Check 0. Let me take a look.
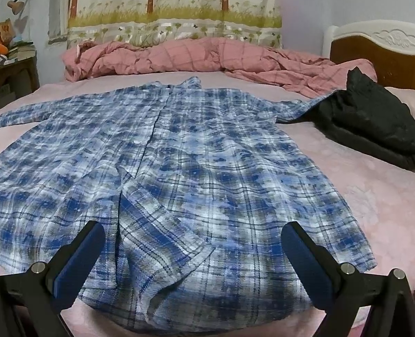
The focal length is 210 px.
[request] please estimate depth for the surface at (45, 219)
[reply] 16.3 cm.
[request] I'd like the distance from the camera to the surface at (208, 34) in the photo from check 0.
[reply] 116.5 cm.
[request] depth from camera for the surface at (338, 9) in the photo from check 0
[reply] 105.4 cm.
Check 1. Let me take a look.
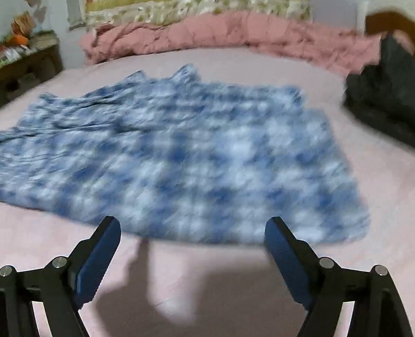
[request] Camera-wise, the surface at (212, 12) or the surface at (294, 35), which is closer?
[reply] The surface at (294, 35).
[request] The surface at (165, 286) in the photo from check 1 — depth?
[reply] 12.0 cm.
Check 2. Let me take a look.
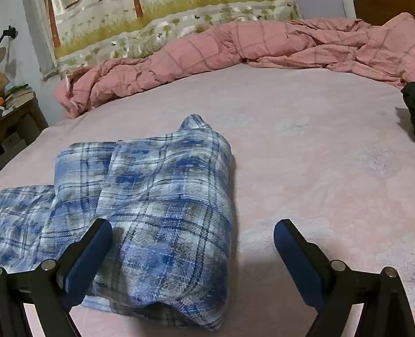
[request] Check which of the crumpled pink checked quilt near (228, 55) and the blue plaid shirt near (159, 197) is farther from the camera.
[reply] The crumpled pink checked quilt.
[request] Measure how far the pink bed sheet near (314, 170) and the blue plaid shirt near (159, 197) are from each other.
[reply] 17.0 cm.
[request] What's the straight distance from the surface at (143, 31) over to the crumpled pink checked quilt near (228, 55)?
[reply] 56.4 cm.
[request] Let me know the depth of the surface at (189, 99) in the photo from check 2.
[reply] 57.3 cm.
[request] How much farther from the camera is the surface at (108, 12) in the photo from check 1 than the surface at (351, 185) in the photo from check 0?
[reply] 72.7 cm.
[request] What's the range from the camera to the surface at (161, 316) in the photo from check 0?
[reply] 12.5 cm.
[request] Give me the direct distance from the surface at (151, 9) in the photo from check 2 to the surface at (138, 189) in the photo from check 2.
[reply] 115.7 cm.
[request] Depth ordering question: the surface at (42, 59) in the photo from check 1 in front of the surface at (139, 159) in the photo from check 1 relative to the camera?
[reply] No.
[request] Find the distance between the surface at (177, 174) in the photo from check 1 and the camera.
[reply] 20.0 cm.
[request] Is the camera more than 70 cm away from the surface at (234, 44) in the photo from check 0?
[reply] Yes.
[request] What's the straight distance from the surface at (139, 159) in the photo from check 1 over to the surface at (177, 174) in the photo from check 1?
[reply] 4.8 cm.
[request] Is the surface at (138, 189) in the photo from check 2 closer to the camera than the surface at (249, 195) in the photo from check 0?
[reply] Yes.
